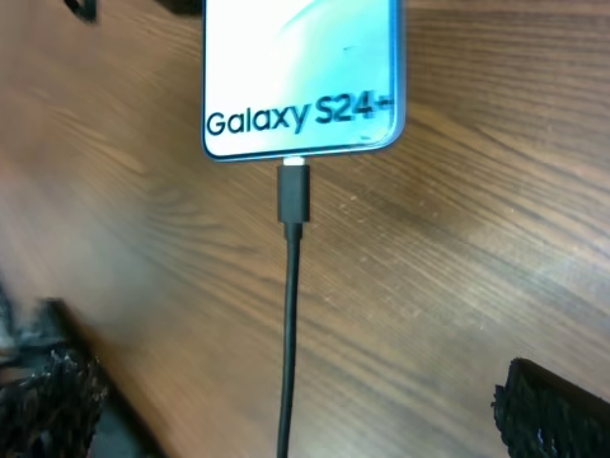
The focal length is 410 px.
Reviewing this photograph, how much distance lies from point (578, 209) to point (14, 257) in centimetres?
66.9

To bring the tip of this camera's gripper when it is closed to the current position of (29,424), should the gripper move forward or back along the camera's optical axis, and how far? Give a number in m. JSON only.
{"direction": "back", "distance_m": 0.024}

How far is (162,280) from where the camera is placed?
1.368ft

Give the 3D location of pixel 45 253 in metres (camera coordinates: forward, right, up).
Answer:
(0.541, -0.342, -0.033)

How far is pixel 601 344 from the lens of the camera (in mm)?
226

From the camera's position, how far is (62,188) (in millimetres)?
544

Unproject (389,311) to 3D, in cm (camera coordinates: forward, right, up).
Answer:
(29.1, 6.0, -5.8)

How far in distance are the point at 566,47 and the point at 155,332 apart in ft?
1.351

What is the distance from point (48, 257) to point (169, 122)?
9.98 inches

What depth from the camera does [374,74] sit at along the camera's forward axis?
4.98 inches

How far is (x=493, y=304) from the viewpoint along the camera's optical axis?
10.13 inches

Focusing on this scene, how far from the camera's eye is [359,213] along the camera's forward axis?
0.315 m

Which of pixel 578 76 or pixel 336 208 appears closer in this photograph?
pixel 578 76

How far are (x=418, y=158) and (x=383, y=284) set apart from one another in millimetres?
94

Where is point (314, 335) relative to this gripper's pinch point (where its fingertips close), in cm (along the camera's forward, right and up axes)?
(22.3, 0.7, -4.7)

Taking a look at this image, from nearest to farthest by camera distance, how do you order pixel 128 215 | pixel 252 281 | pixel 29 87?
1. pixel 252 281
2. pixel 128 215
3. pixel 29 87

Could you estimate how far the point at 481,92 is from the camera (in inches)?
11.13

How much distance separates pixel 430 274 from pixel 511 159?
0.299 ft

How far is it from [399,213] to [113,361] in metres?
0.339

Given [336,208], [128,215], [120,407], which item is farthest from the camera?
[128,215]

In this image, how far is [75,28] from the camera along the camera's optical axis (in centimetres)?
60.4

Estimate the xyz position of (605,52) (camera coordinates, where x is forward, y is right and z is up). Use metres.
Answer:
(0.248, 0.184, 0.107)

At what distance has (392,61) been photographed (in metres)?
0.125

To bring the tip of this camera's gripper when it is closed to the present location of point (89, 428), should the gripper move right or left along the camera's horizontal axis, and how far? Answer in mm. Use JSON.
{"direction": "left", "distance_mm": 47}

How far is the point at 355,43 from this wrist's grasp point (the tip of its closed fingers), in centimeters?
10.0

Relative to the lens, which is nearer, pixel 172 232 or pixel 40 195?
pixel 172 232

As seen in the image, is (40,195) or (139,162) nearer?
(139,162)
